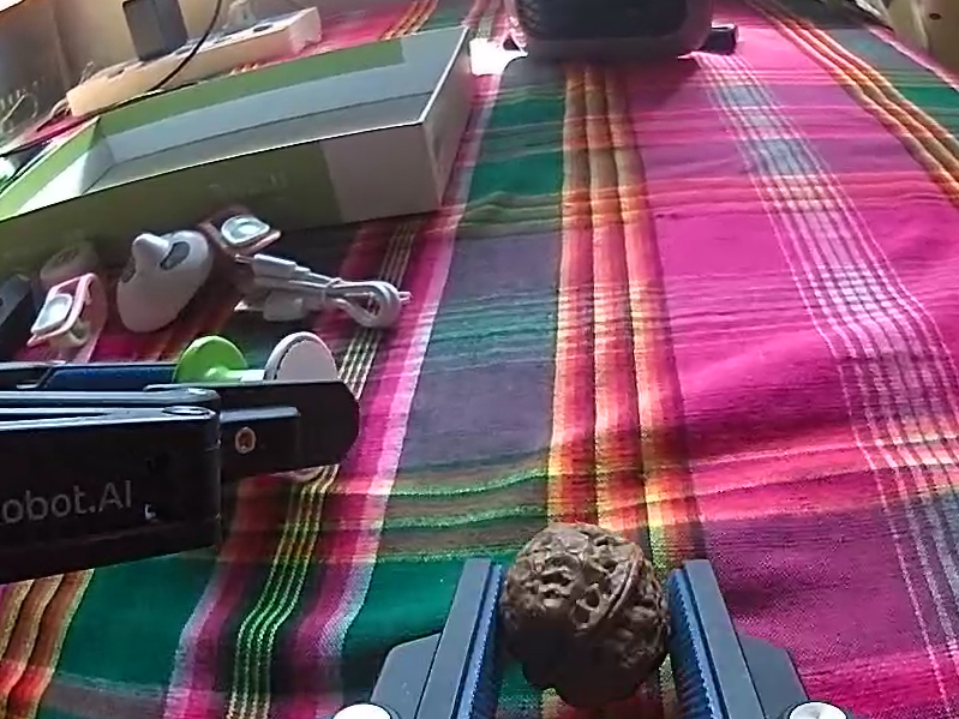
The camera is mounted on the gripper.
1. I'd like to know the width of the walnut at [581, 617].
2.5 cm
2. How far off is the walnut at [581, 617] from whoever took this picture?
10.3 cm
